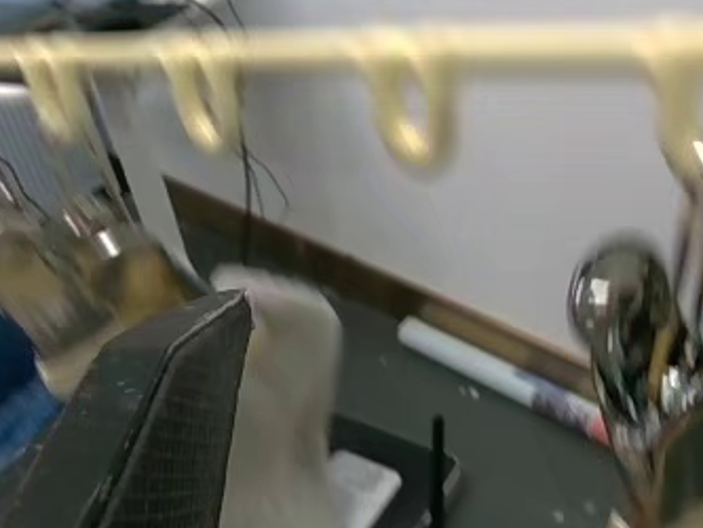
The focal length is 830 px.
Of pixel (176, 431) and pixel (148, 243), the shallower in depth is pixel (176, 431).
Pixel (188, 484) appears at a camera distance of 8 centimetres.
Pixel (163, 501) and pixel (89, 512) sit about 1 centimetre from each other.
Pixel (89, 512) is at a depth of 6 centimetres.
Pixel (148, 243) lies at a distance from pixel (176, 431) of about 12 centimetres.
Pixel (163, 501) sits 7 centimetres from the camera.
